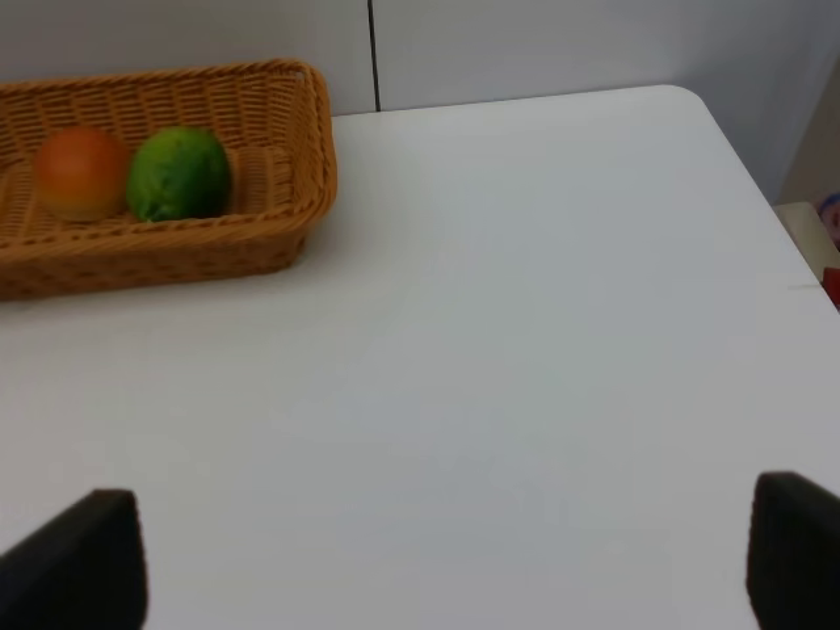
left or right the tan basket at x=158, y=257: left
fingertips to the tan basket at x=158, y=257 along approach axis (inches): 14.4
